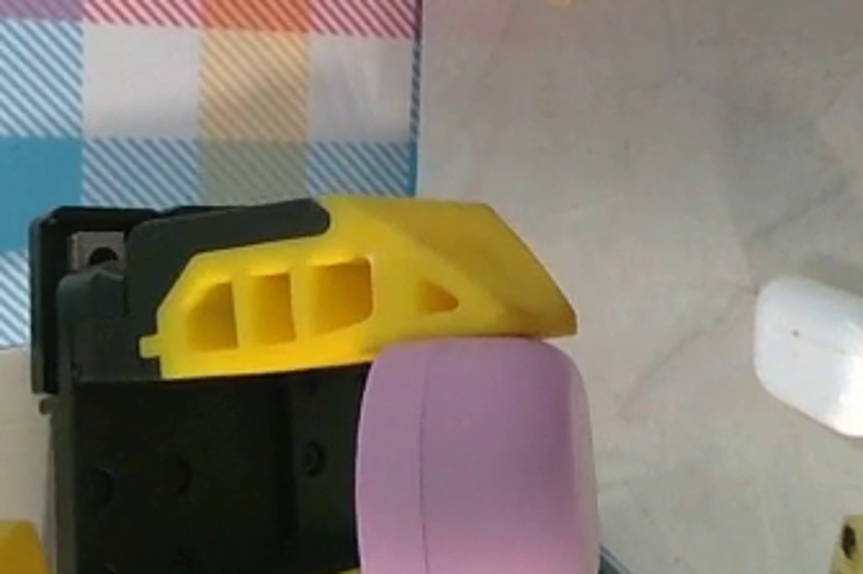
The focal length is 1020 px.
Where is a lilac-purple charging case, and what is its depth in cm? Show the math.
Location: (475, 431)
Edges: (356, 505), (596, 494)
Size in pixels = sqrt((596 - 356)**2 + (505 - 494)**2) = 240 px
Physical size ~ 3.0 cm
Depth = focal length * physical size / size in pixels = 1020 * 3.0 / 240 = 12.8 cm
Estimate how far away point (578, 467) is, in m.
0.122
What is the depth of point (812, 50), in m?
0.359
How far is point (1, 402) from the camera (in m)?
0.175
